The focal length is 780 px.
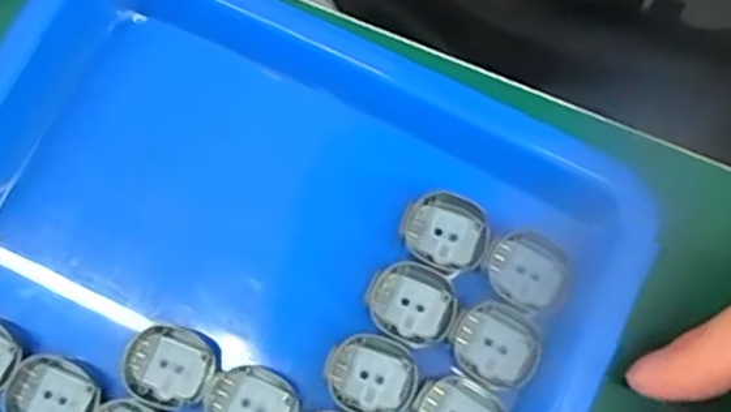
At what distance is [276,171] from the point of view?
27.3 centimetres

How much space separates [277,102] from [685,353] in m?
0.16

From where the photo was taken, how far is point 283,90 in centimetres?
27.8

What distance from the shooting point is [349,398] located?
0.811 feet

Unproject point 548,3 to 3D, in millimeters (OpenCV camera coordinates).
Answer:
(87, -96, 372)

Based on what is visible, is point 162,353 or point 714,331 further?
point 162,353

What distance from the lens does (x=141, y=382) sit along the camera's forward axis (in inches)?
9.80

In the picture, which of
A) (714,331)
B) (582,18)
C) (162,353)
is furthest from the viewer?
(582,18)

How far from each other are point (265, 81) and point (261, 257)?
0.206 ft

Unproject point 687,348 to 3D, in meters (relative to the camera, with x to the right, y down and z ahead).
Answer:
(0.095, 0.042, 0.231)

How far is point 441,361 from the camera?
249 millimetres

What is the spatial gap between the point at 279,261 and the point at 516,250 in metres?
0.08

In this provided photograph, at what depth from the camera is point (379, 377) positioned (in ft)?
0.81

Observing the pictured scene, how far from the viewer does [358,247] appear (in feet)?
0.87

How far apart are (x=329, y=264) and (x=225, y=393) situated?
0.177 ft

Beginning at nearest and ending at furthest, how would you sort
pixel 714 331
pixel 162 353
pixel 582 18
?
pixel 714 331 → pixel 162 353 → pixel 582 18

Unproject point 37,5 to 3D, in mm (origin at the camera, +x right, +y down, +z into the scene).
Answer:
(-109, -67, 260)

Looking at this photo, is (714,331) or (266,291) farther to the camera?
(266,291)

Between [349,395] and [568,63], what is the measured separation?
222 mm

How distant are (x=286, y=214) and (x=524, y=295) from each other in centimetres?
8.5

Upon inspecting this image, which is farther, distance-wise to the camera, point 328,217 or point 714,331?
point 328,217

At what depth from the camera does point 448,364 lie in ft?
0.82

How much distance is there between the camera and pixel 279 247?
268 mm
